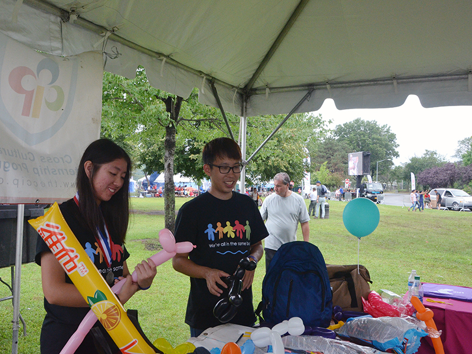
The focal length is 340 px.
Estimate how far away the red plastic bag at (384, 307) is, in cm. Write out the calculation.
Opposite edges: (361, 297), (412, 314)
Actual size ≈ 37.0 cm
Size in the image = sqrt((412 - 361)^2 + (314 - 297)^2) = 54 px
Distance from the camera = focal length * actual size / size in the image = 340 * 37.0 / 54 = 233.0 cm
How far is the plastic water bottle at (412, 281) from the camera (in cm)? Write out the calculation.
Opposite edges: (415, 270), (408, 290)
Actual size ≈ 15.9 cm
Size in the image = sqrt((415 - 408)^2 + (290 - 270)^2) = 21 px
Distance from the camera = focal length * actual size / size in the image = 340 * 15.9 / 21 = 257.4 cm
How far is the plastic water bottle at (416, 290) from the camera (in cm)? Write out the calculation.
Opposite edges: (419, 276), (421, 301)
Actual size ≈ 18.7 cm
Size in the image = sqrt((421 - 419)^2 + (301 - 276)^2) = 25 px
Distance from the camera = focal length * actual size / size in the image = 340 * 18.7 / 25 = 254.3 cm
